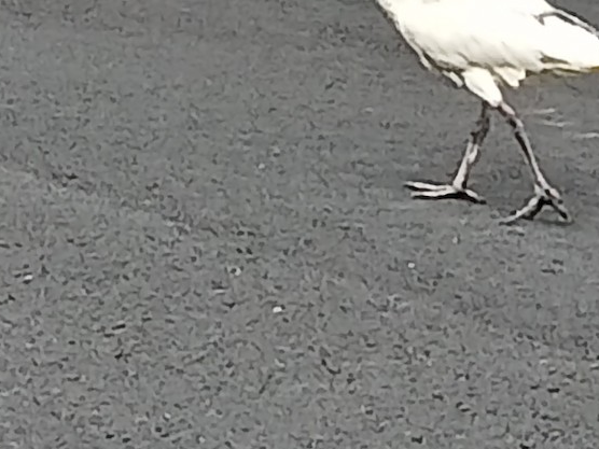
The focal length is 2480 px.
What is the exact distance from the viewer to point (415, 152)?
6104mm

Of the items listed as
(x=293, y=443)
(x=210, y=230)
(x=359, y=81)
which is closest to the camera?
(x=293, y=443)

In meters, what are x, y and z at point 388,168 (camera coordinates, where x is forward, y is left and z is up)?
(5.96, -0.21, 0.13)

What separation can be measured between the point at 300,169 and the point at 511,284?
2.88 ft

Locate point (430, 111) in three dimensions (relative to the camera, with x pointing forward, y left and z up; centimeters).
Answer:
(645, -34, 29)

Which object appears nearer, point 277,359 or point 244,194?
point 277,359

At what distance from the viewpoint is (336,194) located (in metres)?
5.74

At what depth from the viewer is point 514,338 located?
4890 millimetres

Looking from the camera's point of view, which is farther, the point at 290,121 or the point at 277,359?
the point at 290,121

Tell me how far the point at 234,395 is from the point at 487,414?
0.47 m

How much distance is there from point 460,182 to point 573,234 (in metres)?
0.34

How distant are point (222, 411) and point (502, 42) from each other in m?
1.34

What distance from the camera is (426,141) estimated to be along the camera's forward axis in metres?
6.20

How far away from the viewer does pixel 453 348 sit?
15.9ft

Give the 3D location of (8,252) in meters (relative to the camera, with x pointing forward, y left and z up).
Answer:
(5.27, 0.61, -0.06)

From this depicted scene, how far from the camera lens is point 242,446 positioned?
4384 mm

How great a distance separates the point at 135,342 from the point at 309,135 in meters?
1.47

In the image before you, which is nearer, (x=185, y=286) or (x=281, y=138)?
(x=185, y=286)

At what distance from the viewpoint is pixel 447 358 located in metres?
4.79

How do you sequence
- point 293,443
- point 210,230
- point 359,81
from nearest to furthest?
point 293,443 < point 210,230 < point 359,81

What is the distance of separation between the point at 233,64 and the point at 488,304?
1.89 m

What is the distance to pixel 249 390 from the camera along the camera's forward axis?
462 cm

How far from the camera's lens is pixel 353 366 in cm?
474
